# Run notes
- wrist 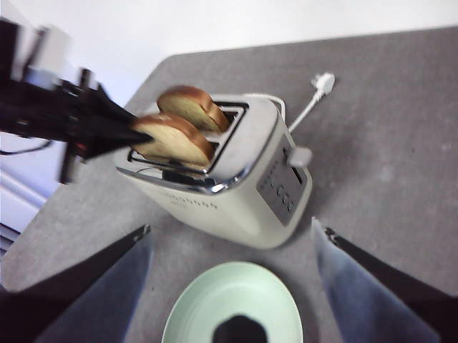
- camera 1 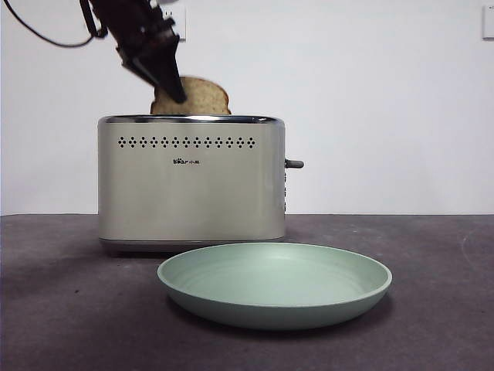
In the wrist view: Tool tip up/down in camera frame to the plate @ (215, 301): Down.
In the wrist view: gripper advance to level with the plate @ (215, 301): 24.6 cm.
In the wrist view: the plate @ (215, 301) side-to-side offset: Left: 2.6 cm.
